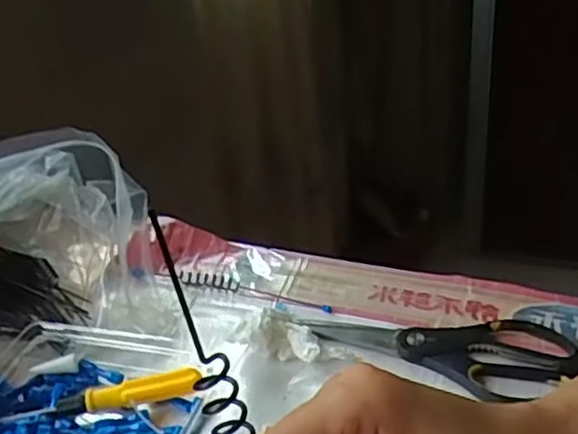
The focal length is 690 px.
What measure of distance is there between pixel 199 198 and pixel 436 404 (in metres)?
1.75

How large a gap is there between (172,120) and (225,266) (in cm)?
114.4

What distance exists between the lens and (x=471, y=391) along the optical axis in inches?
18.91

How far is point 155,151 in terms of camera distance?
1.83 meters

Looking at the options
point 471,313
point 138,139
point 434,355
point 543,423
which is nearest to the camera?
point 543,423

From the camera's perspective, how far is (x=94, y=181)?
0.64 meters

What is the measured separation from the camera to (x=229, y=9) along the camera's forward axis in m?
1.39

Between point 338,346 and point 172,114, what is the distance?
1.28 meters

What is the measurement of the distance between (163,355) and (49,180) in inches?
8.13

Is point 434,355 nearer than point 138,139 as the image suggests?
Yes

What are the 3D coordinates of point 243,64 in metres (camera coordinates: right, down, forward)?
(-0.099, -0.336, 1.558)

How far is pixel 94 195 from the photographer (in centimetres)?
62.3

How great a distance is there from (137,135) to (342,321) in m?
1.35

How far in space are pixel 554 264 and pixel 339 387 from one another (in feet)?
6.55

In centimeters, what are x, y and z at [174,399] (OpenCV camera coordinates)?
(-8.3, 13.3, 49.7)

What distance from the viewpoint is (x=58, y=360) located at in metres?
0.53

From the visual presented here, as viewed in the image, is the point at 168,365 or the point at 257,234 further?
the point at 257,234

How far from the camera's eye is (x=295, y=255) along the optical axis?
2.137ft

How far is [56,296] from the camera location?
0.60 m

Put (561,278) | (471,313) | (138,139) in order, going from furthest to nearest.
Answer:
(561,278), (138,139), (471,313)

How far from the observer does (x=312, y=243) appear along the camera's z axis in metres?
2.18

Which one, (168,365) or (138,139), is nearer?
(168,365)

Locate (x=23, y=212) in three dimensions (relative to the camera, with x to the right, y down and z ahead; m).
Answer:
(-0.242, -0.003, 0.643)
